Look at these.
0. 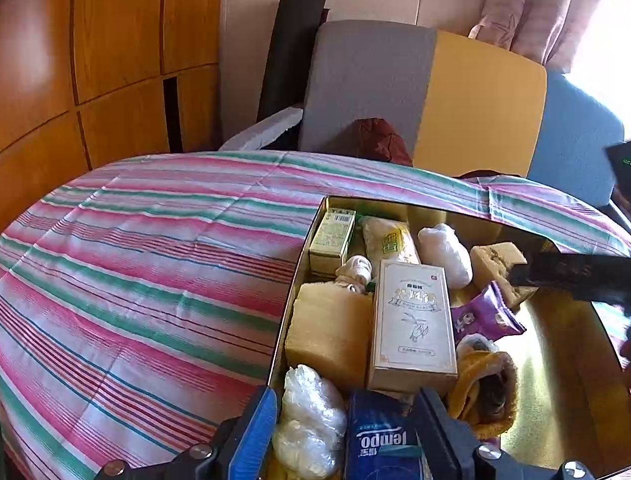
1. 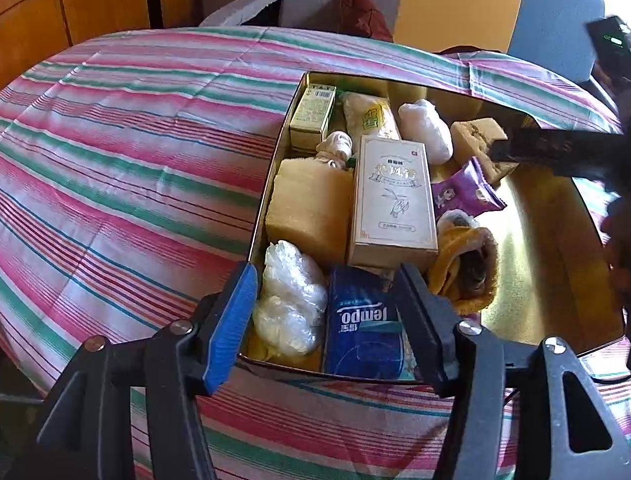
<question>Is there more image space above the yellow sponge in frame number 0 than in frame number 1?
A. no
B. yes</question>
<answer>B</answer>
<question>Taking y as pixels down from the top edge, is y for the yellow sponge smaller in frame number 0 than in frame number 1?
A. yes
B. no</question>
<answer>B</answer>
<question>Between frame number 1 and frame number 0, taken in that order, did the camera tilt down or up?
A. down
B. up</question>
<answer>B</answer>
